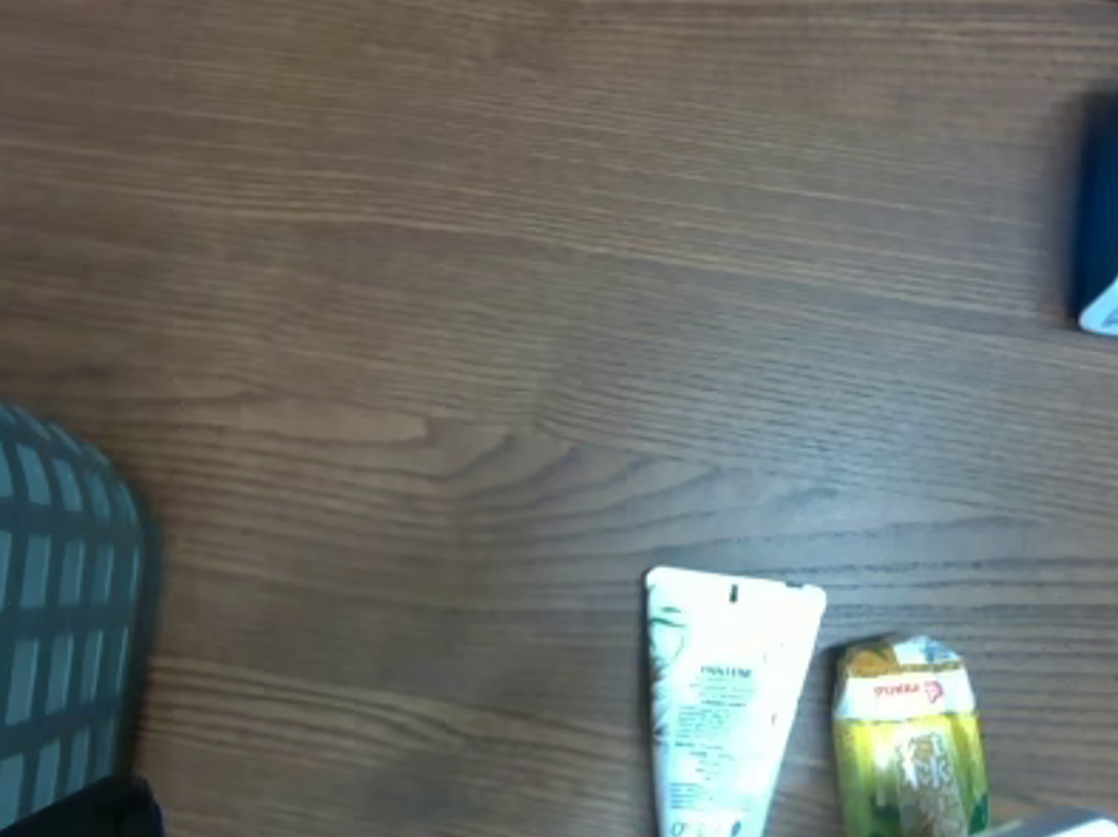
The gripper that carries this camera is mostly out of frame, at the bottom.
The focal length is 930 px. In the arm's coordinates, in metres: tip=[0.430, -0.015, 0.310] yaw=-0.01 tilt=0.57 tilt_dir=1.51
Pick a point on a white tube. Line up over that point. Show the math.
White tube: at (730, 625)
Spot straight below the gripper: (603, 657)
Gap right in the image ≈ 0.054 m
Gap up in the image ≈ 0.016 m
Image right, in the arm's axes = (cos(yaw), sin(yaw)) = (cos(-0.01), sin(-0.01)) = (1.000, -0.010)
Image up, in the arm's axes = (-sin(yaw), cos(yaw)) = (0.010, 1.000)
Move = gap right * image right + gap up * image up = 0.054 * (1.000, -0.010) + 0.016 * (0.010, 1.000) = (0.054, 0.015) m
Goal = tip + move = (0.430, -0.015) + (0.054, 0.015) = (0.484, 0.000) m
Distance to move = sqrt(0.054^2 + 0.015^2) = 0.056 m
Lined up before the move (within 0.02 m)? 0.056 >= 0.02, so no
